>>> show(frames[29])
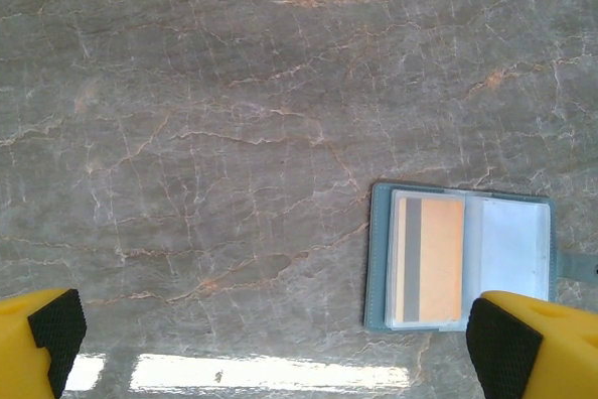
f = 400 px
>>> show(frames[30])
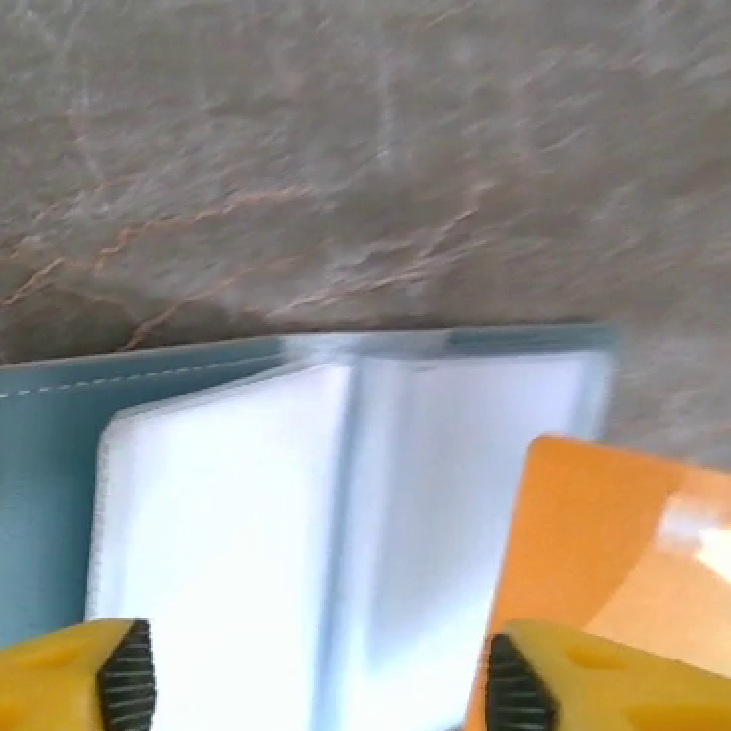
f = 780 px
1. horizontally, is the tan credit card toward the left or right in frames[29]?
Right
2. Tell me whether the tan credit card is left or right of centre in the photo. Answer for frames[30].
Right
